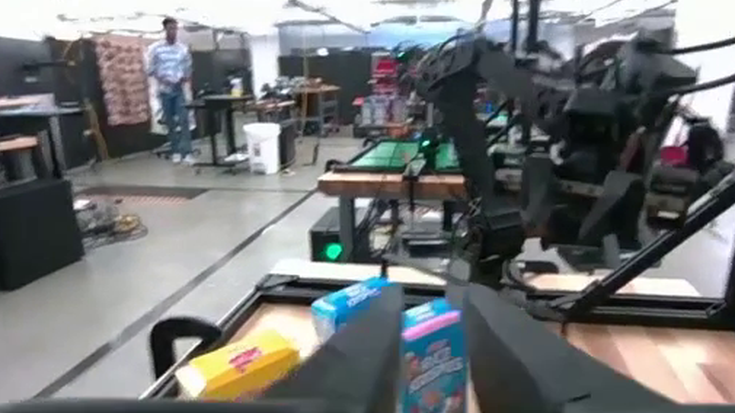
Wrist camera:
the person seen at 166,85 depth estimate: 5.42 m
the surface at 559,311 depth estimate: 0.68 m
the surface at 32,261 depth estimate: 3.10 m
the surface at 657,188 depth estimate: 0.40 m
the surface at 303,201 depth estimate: 4.74 m
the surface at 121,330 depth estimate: 2.47 m
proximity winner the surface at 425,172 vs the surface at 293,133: the surface at 425,172
